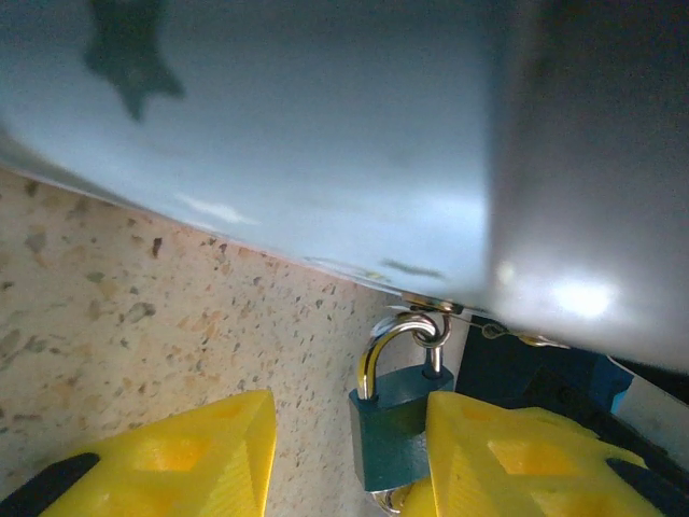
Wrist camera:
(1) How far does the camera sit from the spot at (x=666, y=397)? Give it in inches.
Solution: 5.4
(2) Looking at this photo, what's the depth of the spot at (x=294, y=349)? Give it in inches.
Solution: 5.1
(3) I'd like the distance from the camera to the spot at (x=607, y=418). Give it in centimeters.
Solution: 14.8
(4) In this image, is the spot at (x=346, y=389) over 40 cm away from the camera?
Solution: No.
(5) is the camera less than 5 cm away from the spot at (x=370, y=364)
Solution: No.
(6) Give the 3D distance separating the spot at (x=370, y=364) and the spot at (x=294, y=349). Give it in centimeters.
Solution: 4.9
